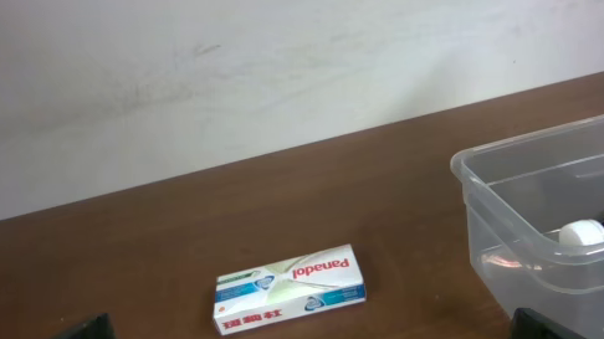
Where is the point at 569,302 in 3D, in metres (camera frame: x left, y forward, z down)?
(-0.150, 0.215, 0.074)

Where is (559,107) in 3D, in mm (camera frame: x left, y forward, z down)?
(-365, 560, -88)

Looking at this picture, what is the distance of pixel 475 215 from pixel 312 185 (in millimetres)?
265

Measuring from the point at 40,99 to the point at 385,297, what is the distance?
1.789ft

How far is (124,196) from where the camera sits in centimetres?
62.8

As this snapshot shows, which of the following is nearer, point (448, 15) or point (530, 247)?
point (530, 247)

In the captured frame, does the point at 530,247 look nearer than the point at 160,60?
Yes

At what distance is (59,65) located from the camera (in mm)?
565

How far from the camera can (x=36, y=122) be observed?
594 millimetres

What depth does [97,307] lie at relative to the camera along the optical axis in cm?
39.9

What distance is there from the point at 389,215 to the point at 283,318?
16.5cm

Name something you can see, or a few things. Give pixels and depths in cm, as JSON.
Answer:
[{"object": "plain white wall", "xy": [291, 40], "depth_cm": 58.0}]

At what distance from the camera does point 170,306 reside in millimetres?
376

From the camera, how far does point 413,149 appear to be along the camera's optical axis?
545mm

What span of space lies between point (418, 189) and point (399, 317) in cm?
18.8

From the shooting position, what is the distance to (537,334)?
3.14 inches

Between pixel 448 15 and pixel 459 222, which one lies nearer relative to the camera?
pixel 459 222

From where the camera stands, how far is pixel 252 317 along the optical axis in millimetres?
319
